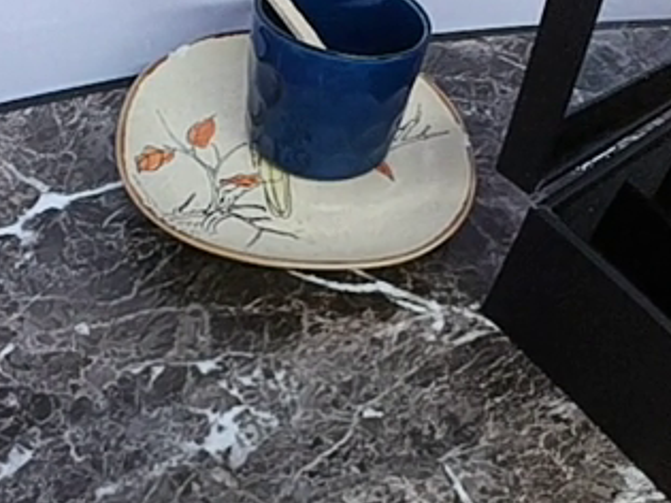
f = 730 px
Q1. Along the viewing direction, how far away is pixel (90, 150)?
A1. Estimated at 39.8 cm.

Q2. depth of pixel (650, 399)
A2. I'd say 29.8 cm.

Q3. What is the depth value of pixel (369, 209)?
A3. It's 38.7 cm away.

Q4. What's the depth of pixel (54, 476) in this frame?
A4. It's about 27.3 cm away.

Q5. Which sits closer to the camera, pixel (143, 455) or pixel (24, 182), in this frame?
A5. Pixel (143, 455) is closer to the camera.

